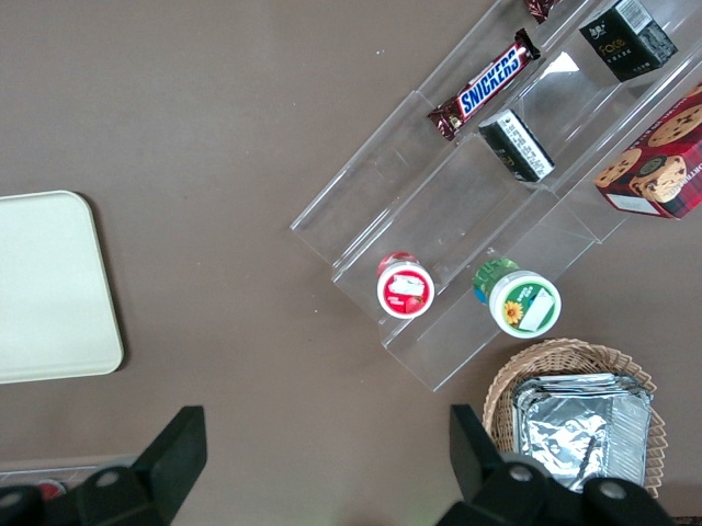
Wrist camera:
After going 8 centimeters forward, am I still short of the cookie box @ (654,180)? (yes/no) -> yes
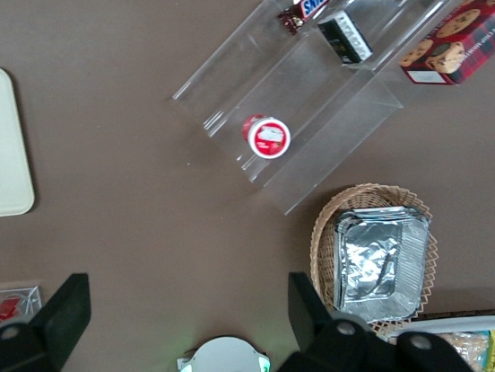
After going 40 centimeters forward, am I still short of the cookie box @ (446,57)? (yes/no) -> no
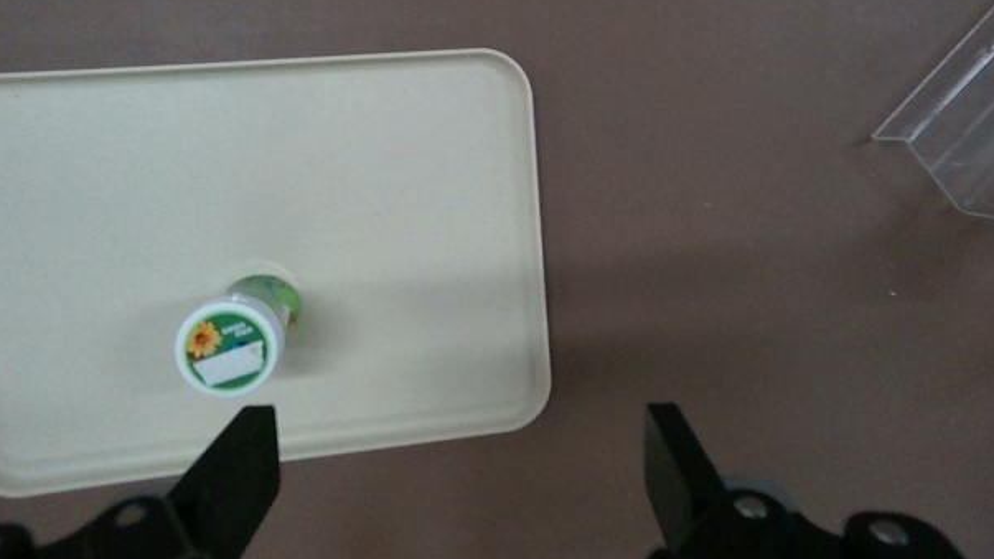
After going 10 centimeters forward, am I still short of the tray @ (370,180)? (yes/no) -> yes
